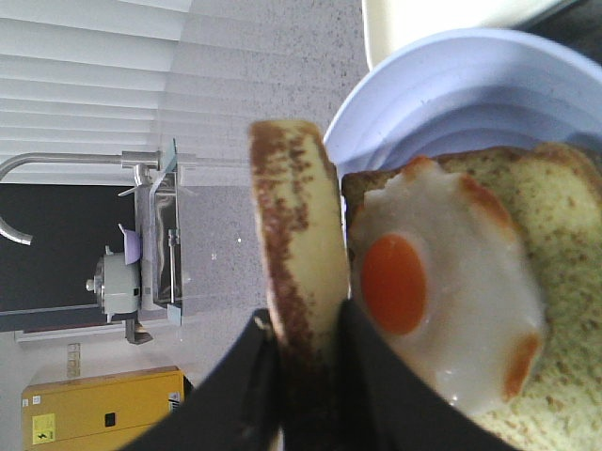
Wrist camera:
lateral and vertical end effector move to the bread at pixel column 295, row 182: 0.00 m left, 0.04 m up
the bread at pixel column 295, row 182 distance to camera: 0.10 m
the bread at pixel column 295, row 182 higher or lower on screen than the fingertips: higher
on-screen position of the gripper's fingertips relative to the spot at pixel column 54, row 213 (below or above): below
